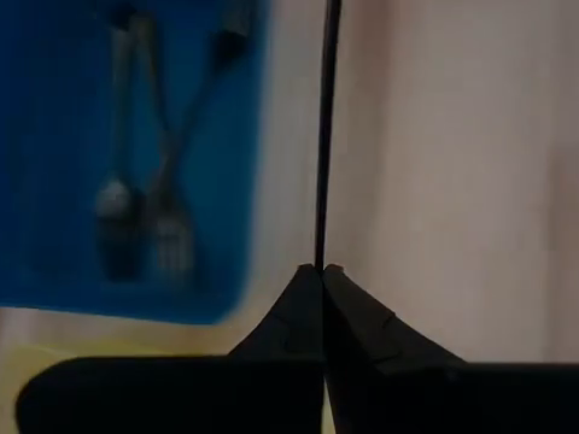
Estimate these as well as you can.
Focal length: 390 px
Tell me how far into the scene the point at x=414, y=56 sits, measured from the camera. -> 26.8 cm.
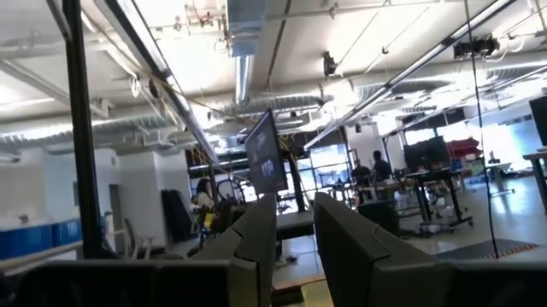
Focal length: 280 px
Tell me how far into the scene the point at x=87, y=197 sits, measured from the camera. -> 68.5 cm.
